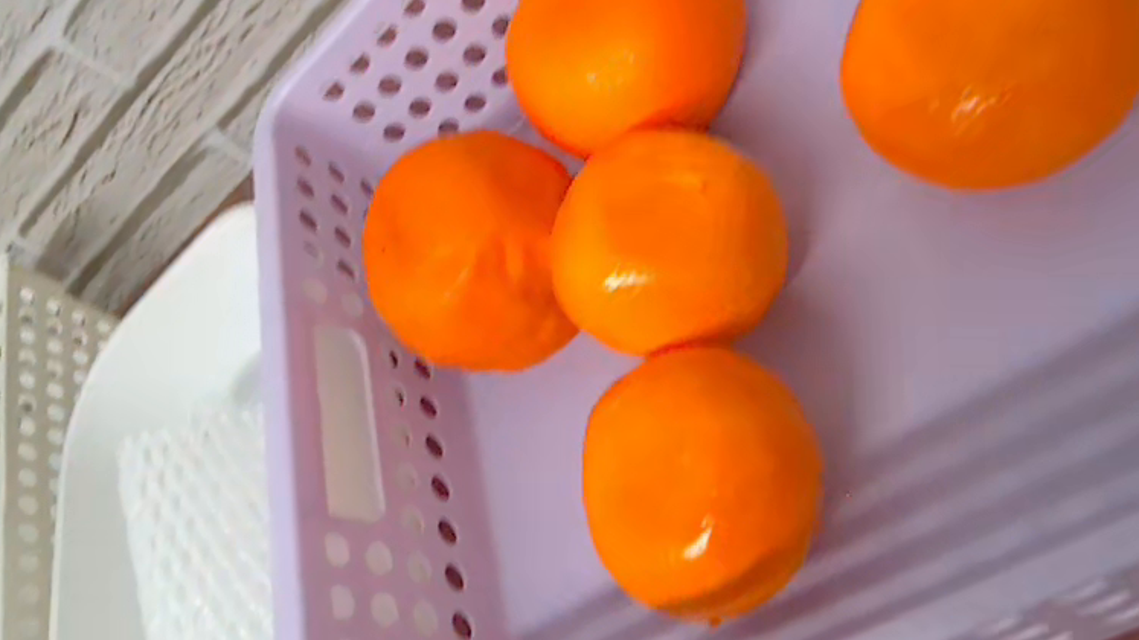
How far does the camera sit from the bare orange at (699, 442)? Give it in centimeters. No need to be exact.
Somewhere near 24 cm.
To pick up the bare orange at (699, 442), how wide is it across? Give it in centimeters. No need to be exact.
I'd put it at 6 cm.
